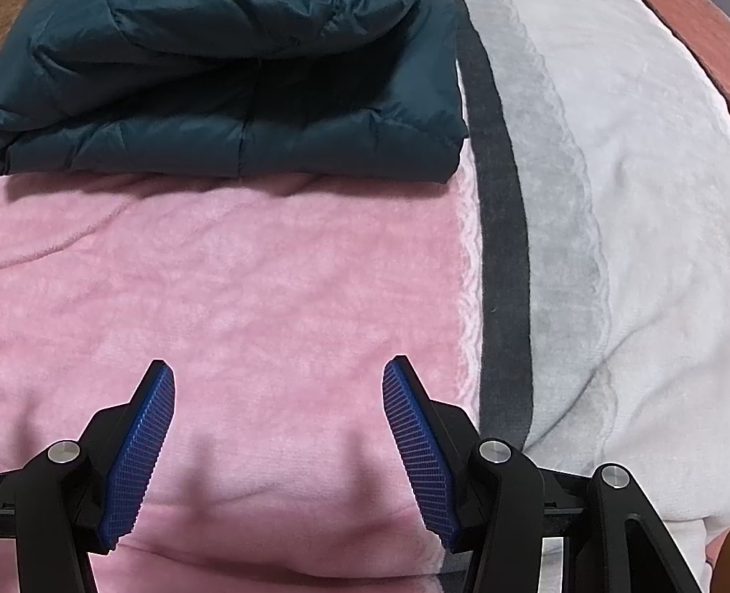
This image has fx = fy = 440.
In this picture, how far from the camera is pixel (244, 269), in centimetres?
20.0 centimetres.
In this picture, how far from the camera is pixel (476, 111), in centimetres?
24.9 centimetres.
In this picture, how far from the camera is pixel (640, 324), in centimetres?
20.4 centimetres.
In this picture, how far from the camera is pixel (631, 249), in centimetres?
22.1 centimetres.
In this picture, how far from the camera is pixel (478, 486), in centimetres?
7.9 centimetres.
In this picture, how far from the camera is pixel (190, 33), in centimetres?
16.6 centimetres.
